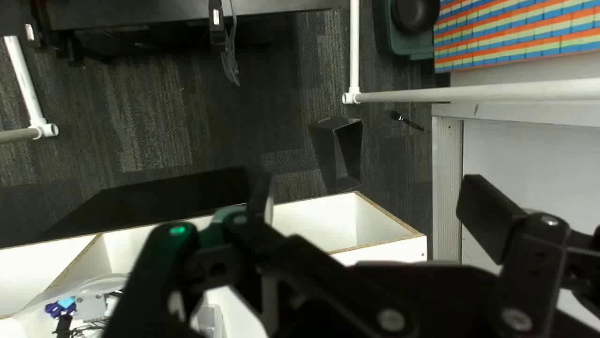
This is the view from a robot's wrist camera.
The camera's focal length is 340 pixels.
> Between pixel (450,126) and pixel (305,231), what's closest to the camera? Tell me briefly.
Measured from the camera, the closer of pixel (450,126) and pixel (305,231) is pixel (305,231).
> Estimate depth: pixel (489,157). (Unit: feet) Tell me briefly.
Pixel (489,157) has a depth from the camera of 4.1 feet.
> Need the closer of pixel (341,61) and pixel (113,43) to the camera. Tell me briefly.
Of pixel (341,61) and pixel (113,43), the one in front from the camera's view is pixel (113,43).
> In this picture, how far from the camera is pixel (290,197) in feet? Tell me briefly.
The depth of pixel (290,197) is 4.4 feet.
